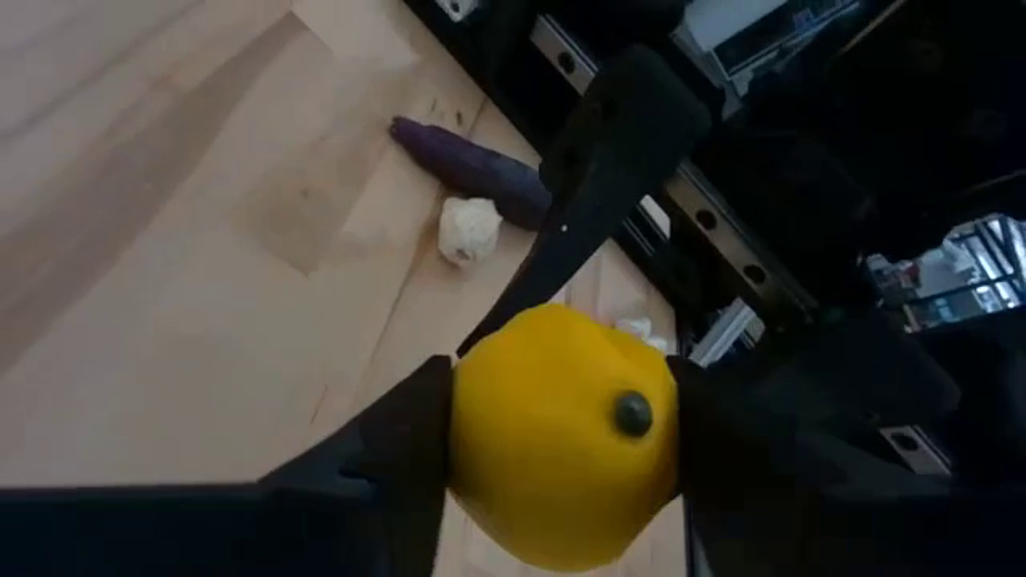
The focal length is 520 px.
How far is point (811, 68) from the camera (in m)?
0.132
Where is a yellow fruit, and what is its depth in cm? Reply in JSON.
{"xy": [561, 481], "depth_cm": 8.3}
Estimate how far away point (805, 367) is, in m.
0.123
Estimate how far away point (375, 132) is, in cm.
33.0
